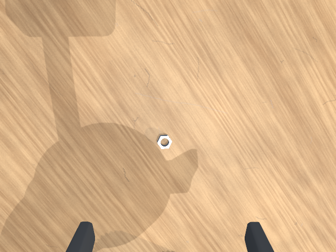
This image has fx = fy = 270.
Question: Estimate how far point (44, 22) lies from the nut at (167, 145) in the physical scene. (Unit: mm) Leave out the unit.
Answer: 121

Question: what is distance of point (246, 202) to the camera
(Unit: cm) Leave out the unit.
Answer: 22.1

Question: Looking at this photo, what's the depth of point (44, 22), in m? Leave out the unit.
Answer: 0.183

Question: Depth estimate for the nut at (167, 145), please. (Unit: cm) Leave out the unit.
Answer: 20.2

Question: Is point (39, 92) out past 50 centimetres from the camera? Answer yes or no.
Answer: no

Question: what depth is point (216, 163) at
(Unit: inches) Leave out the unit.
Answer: 8.4

